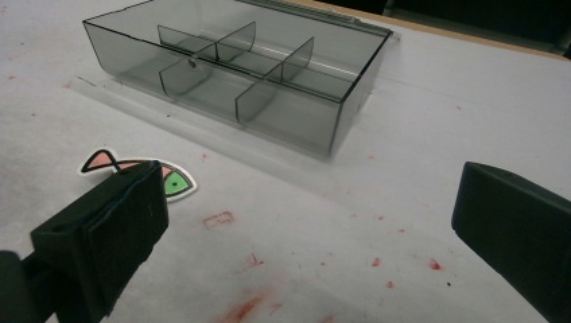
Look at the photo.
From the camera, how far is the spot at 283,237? 5.5 in
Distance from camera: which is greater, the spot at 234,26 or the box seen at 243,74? The spot at 234,26
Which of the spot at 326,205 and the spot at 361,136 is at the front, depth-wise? The spot at 326,205
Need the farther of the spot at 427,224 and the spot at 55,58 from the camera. The spot at 55,58
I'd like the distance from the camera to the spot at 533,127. 8.9 in
